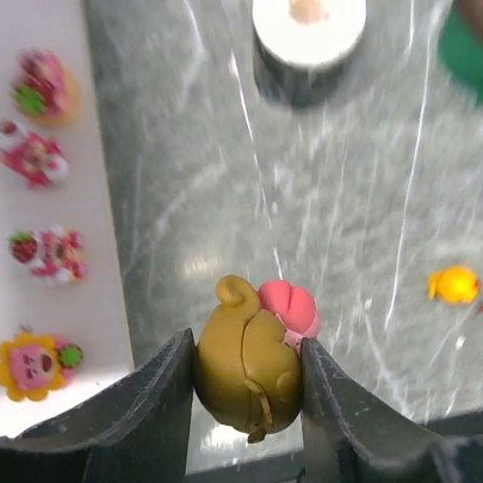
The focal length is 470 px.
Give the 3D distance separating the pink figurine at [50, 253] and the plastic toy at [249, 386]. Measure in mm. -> 319mm
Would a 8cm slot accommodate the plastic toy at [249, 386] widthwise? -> yep
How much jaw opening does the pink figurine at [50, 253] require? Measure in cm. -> 4.7cm
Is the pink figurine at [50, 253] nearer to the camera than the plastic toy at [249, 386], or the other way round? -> the plastic toy
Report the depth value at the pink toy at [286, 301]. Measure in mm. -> 160mm
